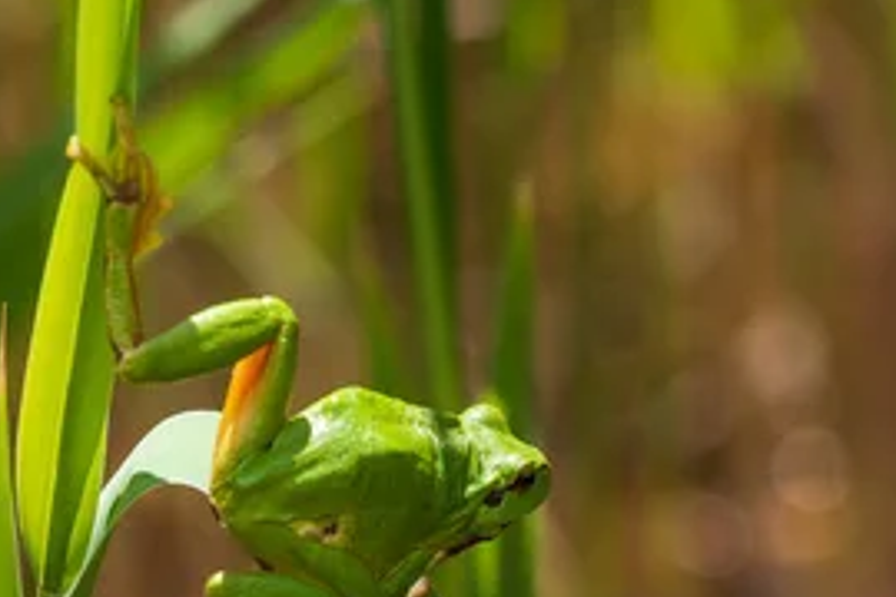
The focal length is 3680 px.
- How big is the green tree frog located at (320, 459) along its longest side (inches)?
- 2.2 inches
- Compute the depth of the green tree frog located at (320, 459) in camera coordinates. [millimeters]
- 353 millimeters
